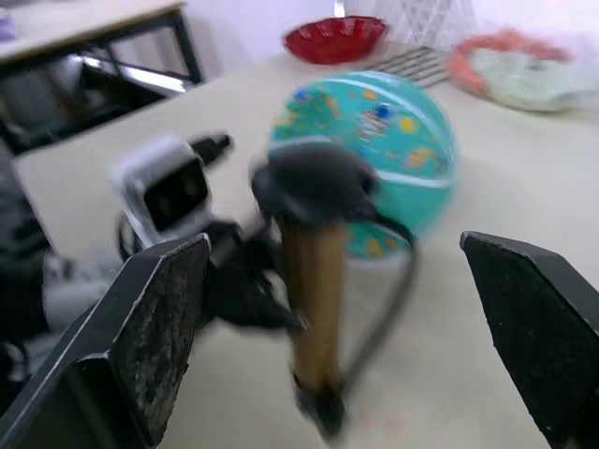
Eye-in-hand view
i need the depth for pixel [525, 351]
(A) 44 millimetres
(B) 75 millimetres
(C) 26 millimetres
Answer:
B
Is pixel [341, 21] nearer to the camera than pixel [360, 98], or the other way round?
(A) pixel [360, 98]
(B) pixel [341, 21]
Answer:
A
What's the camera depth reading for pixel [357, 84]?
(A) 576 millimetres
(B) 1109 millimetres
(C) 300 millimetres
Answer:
C
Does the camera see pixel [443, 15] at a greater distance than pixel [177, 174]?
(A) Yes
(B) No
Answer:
A
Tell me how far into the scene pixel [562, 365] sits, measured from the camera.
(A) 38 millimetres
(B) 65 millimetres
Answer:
B
